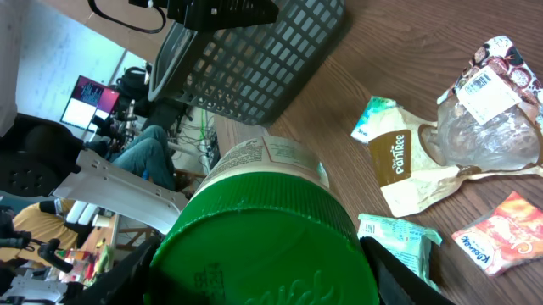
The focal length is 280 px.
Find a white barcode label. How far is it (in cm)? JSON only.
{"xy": [485, 96], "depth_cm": 28.1}
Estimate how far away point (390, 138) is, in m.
0.362
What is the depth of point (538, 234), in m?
0.240
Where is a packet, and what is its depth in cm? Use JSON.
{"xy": [501, 241], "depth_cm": 25.3}
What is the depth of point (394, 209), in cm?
36.3
